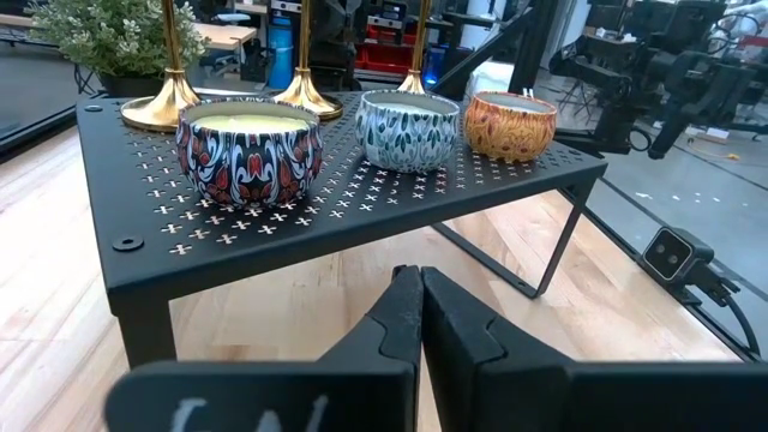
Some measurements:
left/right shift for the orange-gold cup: right by 6.8 cm
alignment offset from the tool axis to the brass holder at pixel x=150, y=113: left by 15.6 cm, then up by 3.6 cm
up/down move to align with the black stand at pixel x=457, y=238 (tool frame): down by 11.2 cm
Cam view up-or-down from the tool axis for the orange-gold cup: up
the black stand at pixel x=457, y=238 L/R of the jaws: right
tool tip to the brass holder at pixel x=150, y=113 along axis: 14.7 cm
